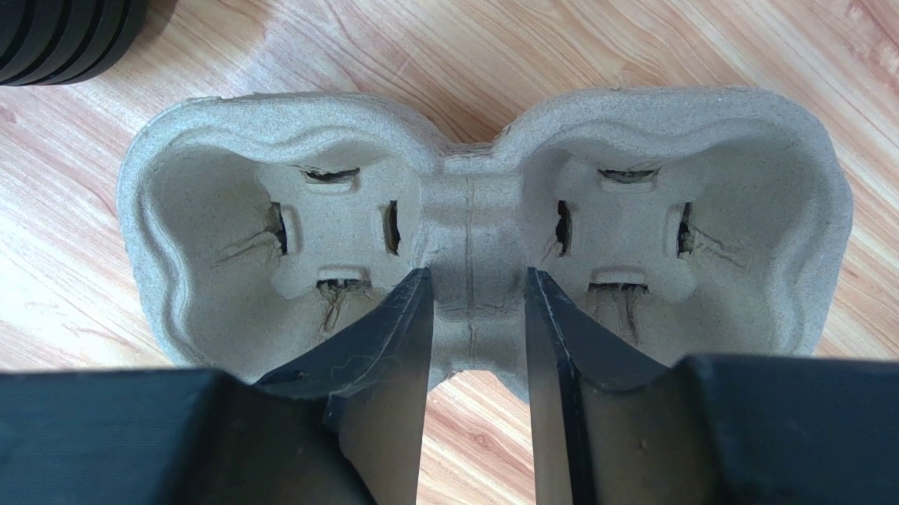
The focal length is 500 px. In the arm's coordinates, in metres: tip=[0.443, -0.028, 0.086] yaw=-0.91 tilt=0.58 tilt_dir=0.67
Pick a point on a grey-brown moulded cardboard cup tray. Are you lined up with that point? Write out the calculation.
Grey-brown moulded cardboard cup tray: at (730, 112)
Going straight down, the gripper lands at: (473, 282)
Gap right in the image ≈ 0.069 m
Gap up in the image ≈ 0.050 m
Image right, in the arm's axes = (cos(yaw), sin(yaw)) = (cos(-0.91), sin(-0.91)) = (0.614, -0.790)
Image up, in the arm's axes = (-sin(yaw), cos(yaw)) = (0.790, 0.614)
Move = gap right × image right + gap up × image up = 0.069 × (0.614, -0.790) + 0.050 × (0.790, 0.614) = (0.082, -0.024) m
Goal = tip + move = (0.443, -0.028) + (0.082, -0.024) = (0.525, -0.052) m
Distance to move = √(0.082² + (-0.024)²) = 0.085 m
Lined up (within 0.02 m)? 0.085 ≥ 0.02, so no
